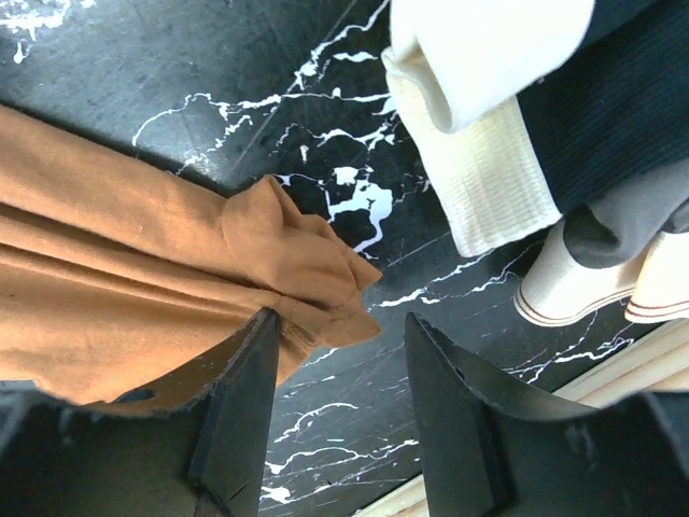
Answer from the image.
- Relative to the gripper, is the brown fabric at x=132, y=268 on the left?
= yes
